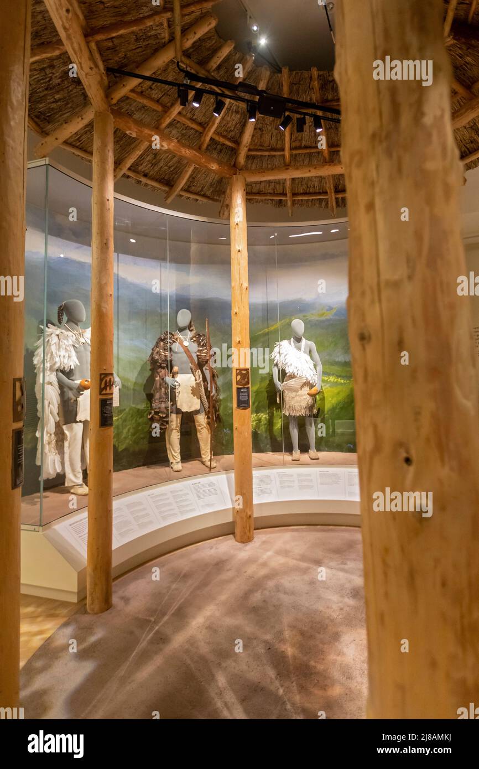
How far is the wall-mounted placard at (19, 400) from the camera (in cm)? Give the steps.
Endpoints: (18, 377), (18, 422)
True size ~ 18.7 cm
Apparent size = 422 - 377 = 45 px
Focal length ~ 380 px
Depth = focal length * true size / apparent size = 380 * 18.7 / 45 = 157.9 cm
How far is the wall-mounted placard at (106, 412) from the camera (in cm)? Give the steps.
Endpoints: (106, 398), (106, 427)
True size ~ 24.6 cm
Apparent size = 427 - 398 = 29 px
Depth = focal length * true size / apparent size = 380 * 24.6 / 29 = 322.3 cm
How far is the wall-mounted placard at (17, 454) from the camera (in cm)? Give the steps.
Endpoints: (17, 428), (17, 488)
True size ~ 24.4 cm
Apparent size = 488 - 428 = 60 px
Depth = focal length * true size / apparent size = 380 * 24.4 / 60 = 154.5 cm
